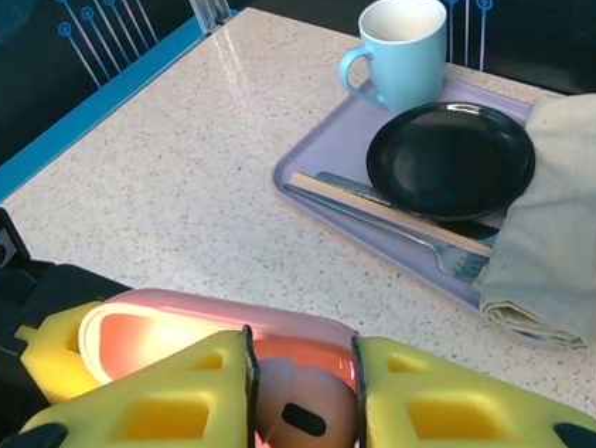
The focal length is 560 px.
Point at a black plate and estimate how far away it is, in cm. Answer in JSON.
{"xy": [443, 160], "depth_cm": 51.7}
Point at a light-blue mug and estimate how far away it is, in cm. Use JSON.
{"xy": [402, 26], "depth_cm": 55.8}
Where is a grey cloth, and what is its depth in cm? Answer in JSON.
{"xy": [544, 281], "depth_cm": 39.3}
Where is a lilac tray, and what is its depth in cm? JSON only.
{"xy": [336, 145], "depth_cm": 57.5}
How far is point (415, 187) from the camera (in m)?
0.503
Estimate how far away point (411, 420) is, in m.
0.065
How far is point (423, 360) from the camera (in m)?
0.078
